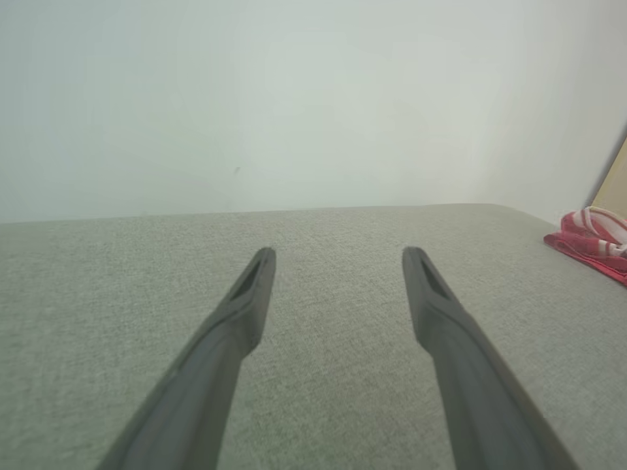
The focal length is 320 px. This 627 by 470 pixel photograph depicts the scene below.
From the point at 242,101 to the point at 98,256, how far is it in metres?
0.305

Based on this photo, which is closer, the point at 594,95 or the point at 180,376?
the point at 180,376

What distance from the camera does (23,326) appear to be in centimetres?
13.5

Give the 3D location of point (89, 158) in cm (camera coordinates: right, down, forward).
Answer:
(-26.0, -8.8, 38.0)

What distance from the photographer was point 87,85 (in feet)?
1.151

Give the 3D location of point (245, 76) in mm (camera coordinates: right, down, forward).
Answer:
(-86, -205, 418)

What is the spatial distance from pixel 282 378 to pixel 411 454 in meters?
0.057

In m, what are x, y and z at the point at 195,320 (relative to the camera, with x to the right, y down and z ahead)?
(-0.056, 0.041, 0.152)

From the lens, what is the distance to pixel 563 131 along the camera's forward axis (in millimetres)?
714

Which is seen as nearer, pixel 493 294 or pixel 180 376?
pixel 180 376

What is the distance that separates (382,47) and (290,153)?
0.706 ft

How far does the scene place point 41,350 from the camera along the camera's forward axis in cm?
12.5

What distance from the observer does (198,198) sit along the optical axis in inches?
17.97

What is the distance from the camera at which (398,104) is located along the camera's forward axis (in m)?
0.537

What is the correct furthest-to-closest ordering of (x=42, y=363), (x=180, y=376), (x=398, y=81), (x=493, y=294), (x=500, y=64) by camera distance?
(x=500, y=64) > (x=398, y=81) > (x=493, y=294) > (x=42, y=363) > (x=180, y=376)

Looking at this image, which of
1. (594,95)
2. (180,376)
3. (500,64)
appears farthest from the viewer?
(594,95)

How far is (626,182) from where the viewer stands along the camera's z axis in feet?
2.639

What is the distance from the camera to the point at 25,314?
141 millimetres

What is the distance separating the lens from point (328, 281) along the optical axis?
20.0cm

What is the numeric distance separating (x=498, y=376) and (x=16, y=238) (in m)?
0.266

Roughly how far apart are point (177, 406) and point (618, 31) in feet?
3.408

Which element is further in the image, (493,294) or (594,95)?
(594,95)

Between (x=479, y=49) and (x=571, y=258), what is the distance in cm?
42.9
